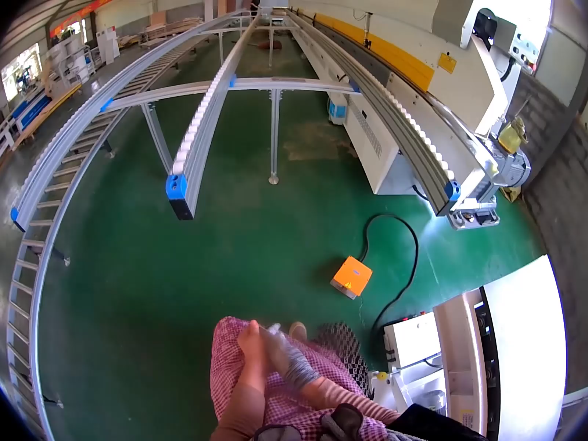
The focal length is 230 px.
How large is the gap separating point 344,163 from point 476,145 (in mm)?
1223

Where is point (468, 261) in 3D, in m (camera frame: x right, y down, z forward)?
(1.405, 0.348, 1.405)

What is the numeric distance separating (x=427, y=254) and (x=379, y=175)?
70.1cm

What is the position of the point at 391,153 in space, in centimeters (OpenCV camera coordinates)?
(59.5, -40.5, 125.1)

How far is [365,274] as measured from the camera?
1.24 m

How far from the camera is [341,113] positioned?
1726mm

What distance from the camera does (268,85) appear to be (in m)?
1.05

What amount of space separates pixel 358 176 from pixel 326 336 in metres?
1.45

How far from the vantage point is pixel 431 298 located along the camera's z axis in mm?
1230

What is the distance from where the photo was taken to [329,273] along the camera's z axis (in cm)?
136.8

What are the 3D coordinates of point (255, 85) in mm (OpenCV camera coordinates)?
(-207, -718, 1037)

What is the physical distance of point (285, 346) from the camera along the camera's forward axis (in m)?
0.45

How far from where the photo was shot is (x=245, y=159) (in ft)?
5.08

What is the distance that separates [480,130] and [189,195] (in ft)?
3.44

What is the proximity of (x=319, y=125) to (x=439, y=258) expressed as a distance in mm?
1677

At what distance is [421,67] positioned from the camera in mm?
842

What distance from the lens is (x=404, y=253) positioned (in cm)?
144.3
